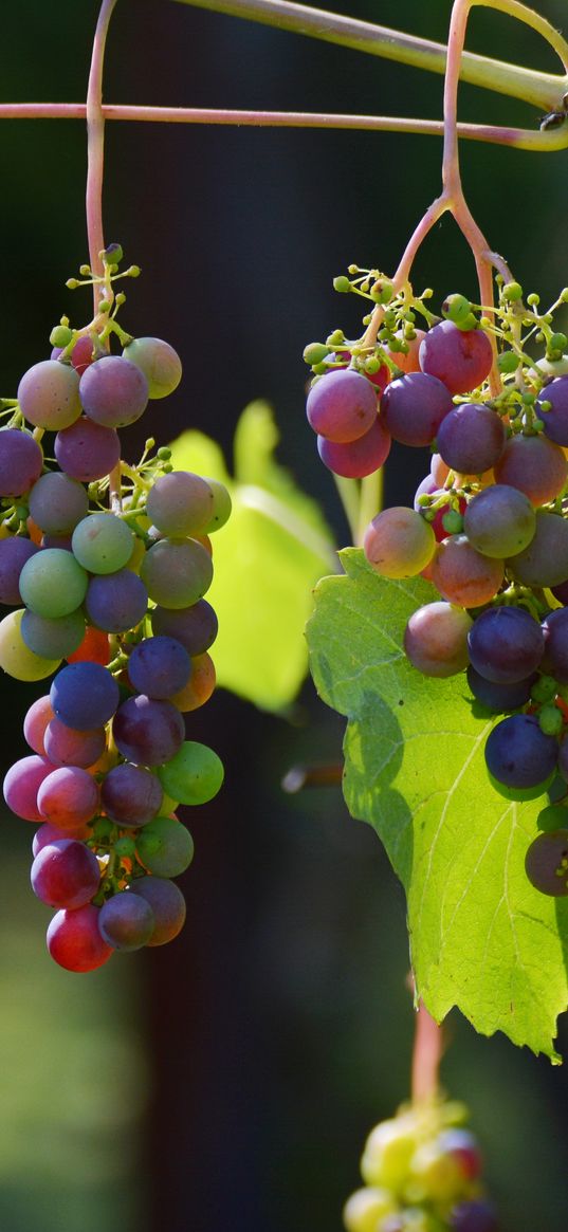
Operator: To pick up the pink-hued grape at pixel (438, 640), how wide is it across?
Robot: 0.013 m.
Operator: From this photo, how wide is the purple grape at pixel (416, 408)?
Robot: 0.013 m.
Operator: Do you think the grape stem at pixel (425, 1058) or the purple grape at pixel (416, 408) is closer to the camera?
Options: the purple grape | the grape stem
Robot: the purple grape
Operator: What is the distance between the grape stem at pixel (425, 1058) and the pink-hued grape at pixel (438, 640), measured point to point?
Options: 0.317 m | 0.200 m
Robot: 0.200 m
